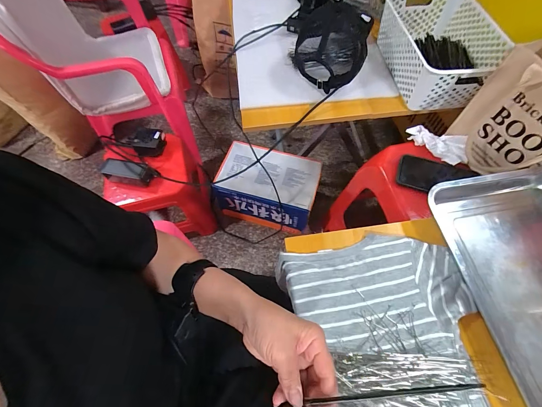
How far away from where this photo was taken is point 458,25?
67.9 centimetres

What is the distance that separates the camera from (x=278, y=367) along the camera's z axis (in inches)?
10.82

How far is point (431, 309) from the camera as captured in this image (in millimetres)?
372

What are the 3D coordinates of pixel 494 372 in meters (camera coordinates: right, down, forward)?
(0.277, 0.210, 0.328)

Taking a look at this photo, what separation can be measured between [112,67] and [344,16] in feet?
1.990

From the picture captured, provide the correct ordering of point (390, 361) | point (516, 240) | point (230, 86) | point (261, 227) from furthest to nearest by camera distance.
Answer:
point (230, 86), point (261, 227), point (516, 240), point (390, 361)

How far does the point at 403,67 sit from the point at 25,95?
1188 mm

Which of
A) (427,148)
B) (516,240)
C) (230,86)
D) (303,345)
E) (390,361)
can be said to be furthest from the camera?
(230,86)

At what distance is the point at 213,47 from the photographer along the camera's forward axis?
3.608 feet

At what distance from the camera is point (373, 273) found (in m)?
0.397

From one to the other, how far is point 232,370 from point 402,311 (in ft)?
0.984

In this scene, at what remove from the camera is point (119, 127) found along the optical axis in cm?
126.4

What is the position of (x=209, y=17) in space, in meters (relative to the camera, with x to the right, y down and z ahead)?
(-0.231, -0.697, 1.025)

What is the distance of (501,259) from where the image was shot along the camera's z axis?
1.335ft

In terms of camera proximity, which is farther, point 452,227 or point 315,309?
point 452,227

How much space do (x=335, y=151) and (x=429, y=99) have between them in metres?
0.613

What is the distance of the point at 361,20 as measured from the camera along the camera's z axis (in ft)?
2.241

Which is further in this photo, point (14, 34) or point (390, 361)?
point (14, 34)

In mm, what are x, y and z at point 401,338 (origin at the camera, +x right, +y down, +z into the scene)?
(174, 181, 356)

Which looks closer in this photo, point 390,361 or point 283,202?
point 390,361

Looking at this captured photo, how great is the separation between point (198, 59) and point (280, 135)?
669 millimetres

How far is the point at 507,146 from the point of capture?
1.633 feet

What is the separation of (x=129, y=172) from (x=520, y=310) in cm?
88.5
